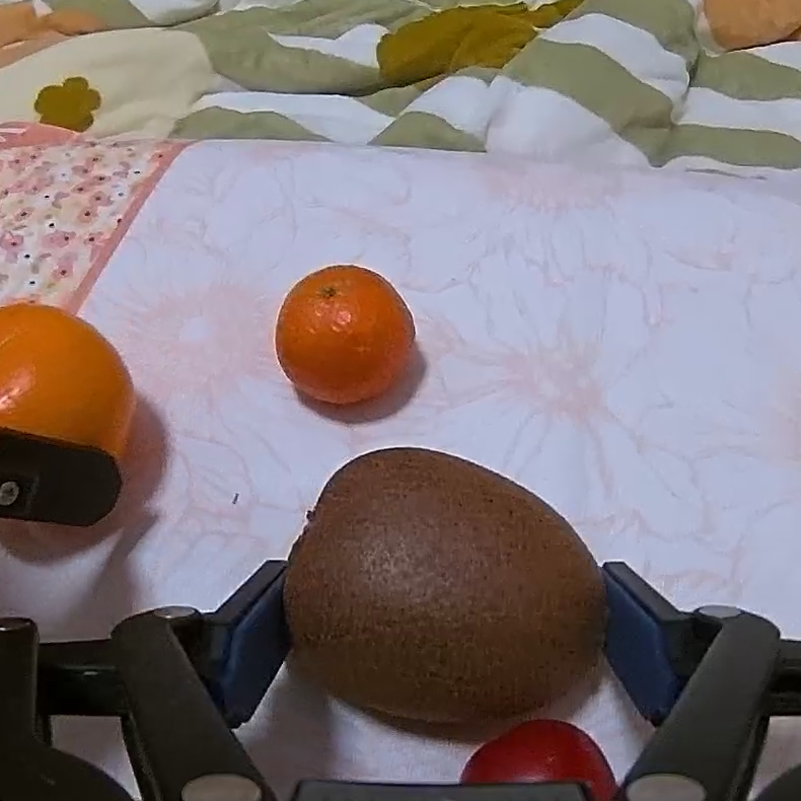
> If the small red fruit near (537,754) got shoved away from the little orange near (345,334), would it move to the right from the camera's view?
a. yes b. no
a. yes
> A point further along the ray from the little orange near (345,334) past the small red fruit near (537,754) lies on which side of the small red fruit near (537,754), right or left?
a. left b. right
b. right
